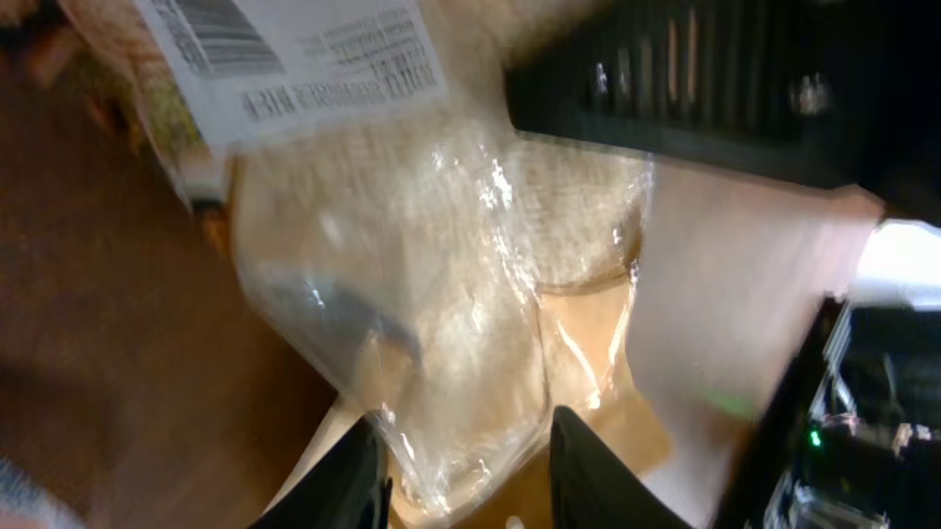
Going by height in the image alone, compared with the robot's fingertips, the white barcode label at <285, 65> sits higher.
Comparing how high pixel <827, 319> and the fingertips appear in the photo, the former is higher.
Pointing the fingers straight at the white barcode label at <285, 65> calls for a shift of 46 mm to the left and 65 mm up.
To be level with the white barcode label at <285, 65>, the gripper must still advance 59 mm.
